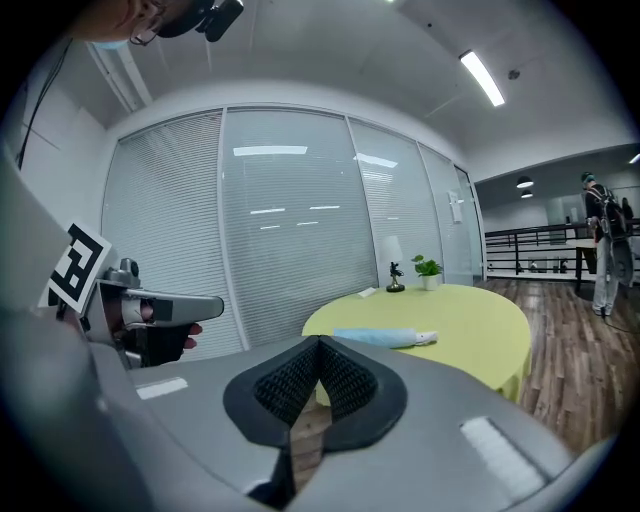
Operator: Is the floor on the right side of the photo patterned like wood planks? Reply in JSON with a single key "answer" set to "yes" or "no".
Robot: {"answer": "yes"}
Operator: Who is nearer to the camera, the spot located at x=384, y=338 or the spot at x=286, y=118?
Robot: The spot located at x=384, y=338.
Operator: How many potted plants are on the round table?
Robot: One
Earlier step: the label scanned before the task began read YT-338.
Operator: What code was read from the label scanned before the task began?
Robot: YT-338
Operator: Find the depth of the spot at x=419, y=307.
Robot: 65 centimetres.
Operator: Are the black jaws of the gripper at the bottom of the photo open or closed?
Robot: The gripper's jaws are closed at their tips.
